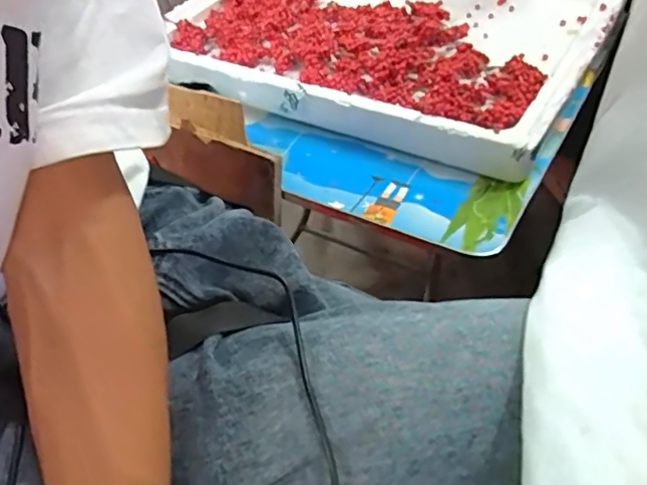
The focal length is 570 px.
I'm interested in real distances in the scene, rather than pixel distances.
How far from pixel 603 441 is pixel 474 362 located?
88mm

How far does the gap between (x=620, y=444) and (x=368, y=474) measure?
0.397ft

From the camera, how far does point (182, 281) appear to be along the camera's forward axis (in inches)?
14.34

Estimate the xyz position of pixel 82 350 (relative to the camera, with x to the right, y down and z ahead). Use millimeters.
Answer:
(-115, 52, 268)

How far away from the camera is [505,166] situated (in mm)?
602

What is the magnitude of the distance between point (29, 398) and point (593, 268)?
0.311 metres

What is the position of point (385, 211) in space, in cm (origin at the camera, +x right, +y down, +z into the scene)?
(6.6, -3.3, 60.5)

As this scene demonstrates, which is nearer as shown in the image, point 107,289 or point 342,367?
point 107,289

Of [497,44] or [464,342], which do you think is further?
[497,44]

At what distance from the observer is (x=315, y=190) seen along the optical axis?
642mm

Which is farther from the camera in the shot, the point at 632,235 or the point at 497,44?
the point at 497,44

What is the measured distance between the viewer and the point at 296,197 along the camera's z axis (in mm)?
640

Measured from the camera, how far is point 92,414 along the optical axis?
265 mm

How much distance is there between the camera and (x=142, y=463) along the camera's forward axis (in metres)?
0.277

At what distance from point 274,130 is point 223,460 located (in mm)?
506

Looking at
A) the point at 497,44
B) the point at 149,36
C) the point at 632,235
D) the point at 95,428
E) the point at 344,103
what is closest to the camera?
the point at 95,428

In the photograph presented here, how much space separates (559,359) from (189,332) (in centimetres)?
20.7

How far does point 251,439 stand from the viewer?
0.297 m

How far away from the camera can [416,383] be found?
0.978 feet

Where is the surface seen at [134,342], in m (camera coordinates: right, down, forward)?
(-0.091, 0.048, 0.271)

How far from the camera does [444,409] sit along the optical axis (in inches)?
11.49

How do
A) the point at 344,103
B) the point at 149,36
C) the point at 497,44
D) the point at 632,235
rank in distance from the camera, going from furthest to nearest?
the point at 497,44 > the point at 344,103 > the point at 632,235 > the point at 149,36

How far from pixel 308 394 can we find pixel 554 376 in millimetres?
120
